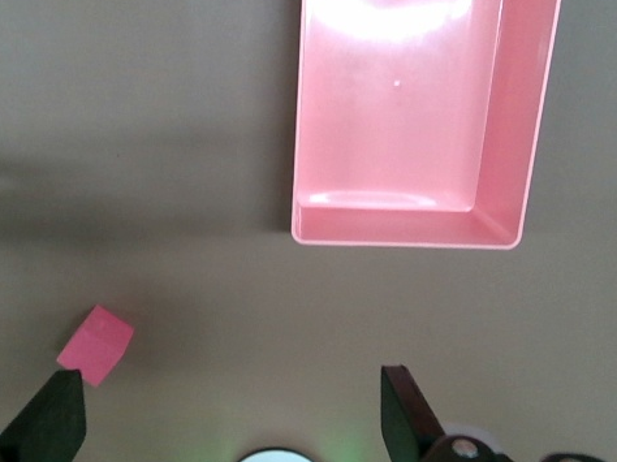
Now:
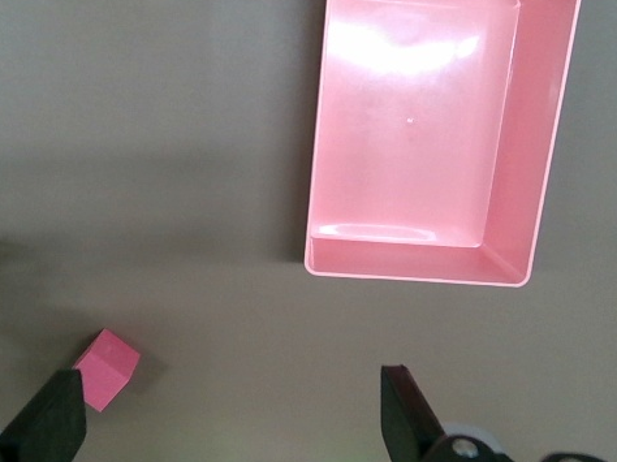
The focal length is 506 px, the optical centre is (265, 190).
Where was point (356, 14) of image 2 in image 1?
out of view
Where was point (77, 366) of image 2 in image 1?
[70, 342]
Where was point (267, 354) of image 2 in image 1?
[260, 325]
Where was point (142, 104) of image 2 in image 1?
[121, 76]
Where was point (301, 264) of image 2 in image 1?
[288, 234]
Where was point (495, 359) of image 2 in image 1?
[488, 322]
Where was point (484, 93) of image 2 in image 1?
[473, 52]
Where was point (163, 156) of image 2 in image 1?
[145, 129]
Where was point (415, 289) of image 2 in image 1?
[407, 255]
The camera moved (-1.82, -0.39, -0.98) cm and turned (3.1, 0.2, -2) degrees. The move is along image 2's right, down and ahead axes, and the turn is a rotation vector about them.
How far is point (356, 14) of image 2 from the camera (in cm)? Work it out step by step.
In image 1: out of view, so can't triangulate
Estimated depth ≈ 56.8 cm
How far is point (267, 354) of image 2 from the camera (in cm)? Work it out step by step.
In image 1: (260, 325)
Lens distortion: small
Corrected for the turn = (260, 325) rotated by (-3.1, -0.2, 2) degrees = (253, 354)
Shift in x = 253 - 267 = -14 px
Pixels from centre = 253 - 265 = -12 px
Depth = (focal length · move right - pixels from centre · move ahead) / shift = (506 · (-1.82) - (-12) · (-0.98)) / (-14) = (-920.92 - 11.76) / (-14) = -932.68 / (-14) = 66.6 cm
